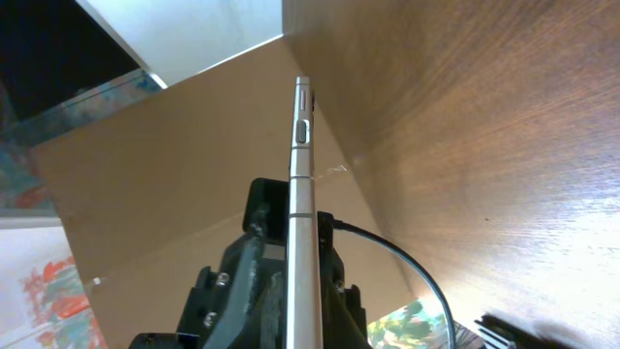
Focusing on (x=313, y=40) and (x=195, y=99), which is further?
(x=195, y=99)

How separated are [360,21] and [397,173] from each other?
262 millimetres

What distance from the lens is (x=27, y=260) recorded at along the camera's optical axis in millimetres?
1754

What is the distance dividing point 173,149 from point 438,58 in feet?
2.457

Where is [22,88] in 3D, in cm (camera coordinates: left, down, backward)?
(89.5, -26.6, -97.9)

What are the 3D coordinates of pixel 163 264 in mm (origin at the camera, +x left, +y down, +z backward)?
(384, 242, -834)

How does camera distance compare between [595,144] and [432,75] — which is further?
[432,75]

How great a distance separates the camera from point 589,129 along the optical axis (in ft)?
0.708

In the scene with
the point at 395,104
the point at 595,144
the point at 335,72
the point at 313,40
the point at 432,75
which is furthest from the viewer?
the point at 313,40

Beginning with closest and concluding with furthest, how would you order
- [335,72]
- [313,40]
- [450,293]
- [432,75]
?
[432,75] < [450,293] < [335,72] < [313,40]

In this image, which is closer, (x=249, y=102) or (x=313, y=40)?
(x=313, y=40)

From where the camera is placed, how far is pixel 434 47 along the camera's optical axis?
13.01 inches

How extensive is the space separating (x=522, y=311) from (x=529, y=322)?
0.013 meters

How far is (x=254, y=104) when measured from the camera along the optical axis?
0.907m

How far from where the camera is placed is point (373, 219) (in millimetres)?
856

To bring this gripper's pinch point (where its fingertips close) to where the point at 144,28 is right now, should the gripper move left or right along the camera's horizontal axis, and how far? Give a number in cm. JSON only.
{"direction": "left", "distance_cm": 34.7}

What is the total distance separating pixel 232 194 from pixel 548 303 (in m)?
0.708

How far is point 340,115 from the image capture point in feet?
2.448

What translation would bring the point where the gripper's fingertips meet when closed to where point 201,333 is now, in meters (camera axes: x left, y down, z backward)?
(0.058, 0.053, -0.077)

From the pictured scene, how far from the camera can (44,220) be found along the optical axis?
1.562m

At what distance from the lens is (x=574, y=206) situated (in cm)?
25.3

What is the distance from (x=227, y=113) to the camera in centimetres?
89.8

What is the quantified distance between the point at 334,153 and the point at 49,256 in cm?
184.4

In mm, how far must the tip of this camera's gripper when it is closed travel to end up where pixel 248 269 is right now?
51

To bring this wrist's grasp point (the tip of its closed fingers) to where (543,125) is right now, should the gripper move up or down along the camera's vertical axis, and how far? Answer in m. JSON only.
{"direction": "up", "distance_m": 0.073}

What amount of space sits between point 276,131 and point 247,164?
0.124 m

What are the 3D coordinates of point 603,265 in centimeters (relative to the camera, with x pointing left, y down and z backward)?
(-24.0, 7.4, -25.3)
